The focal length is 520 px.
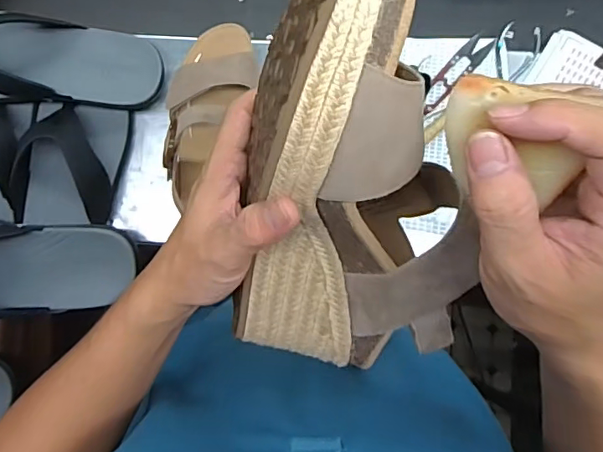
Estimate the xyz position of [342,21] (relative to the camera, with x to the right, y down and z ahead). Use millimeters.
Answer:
(14, -75, 183)

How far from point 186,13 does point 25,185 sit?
1.067ft

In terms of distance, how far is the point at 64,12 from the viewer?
24.77 inches

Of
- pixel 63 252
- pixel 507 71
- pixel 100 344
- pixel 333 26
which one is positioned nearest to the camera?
pixel 333 26

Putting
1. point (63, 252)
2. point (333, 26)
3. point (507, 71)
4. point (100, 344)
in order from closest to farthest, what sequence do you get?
point (333, 26), point (100, 344), point (63, 252), point (507, 71)

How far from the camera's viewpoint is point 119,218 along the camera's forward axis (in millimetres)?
575

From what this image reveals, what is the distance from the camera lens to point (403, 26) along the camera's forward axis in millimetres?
186

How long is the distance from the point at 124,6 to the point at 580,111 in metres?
0.63

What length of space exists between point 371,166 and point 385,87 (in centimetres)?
3.4

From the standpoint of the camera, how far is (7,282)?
1.651 ft

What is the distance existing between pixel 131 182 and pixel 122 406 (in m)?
0.31

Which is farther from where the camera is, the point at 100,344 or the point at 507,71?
the point at 507,71

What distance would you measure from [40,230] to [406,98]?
1.398 feet

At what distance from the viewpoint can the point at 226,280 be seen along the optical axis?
272mm

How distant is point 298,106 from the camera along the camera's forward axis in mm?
197

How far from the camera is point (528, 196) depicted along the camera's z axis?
0.655 ft

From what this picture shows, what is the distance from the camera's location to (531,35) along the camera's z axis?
59.8 cm

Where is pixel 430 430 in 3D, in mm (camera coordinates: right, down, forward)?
(66, 106, 307)

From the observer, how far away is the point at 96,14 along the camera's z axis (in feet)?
2.11

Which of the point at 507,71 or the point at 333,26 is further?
the point at 507,71

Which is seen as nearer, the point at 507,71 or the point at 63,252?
the point at 63,252

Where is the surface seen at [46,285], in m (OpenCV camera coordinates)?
(-0.260, 0.059, 0.515)

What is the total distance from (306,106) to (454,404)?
0.23m
